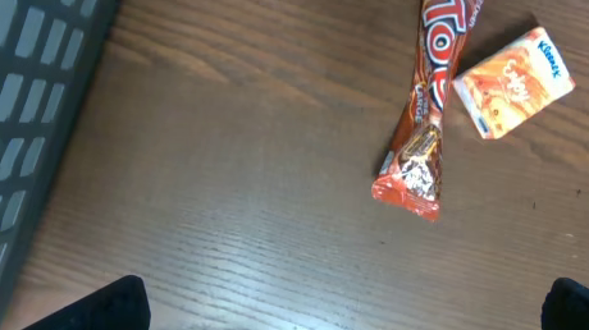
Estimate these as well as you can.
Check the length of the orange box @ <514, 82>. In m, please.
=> ~0.078 meters
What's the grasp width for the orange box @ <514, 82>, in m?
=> ~0.053 meters
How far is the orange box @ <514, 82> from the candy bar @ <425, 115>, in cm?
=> ~6.7 centimeters
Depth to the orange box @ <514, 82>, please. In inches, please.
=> ~11.8 inches
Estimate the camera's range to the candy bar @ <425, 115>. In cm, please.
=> ~30.6 centimeters
